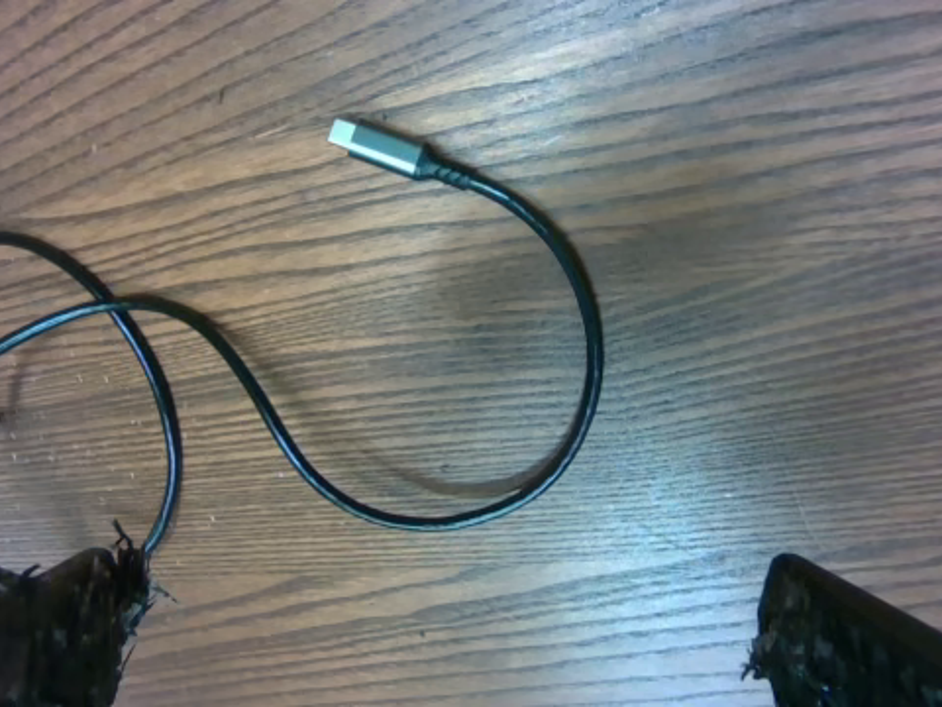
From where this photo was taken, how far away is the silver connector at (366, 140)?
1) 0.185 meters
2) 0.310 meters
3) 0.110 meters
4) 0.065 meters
1
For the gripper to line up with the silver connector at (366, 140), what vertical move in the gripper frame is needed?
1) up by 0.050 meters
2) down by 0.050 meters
1
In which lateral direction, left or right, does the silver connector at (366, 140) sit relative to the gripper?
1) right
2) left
2
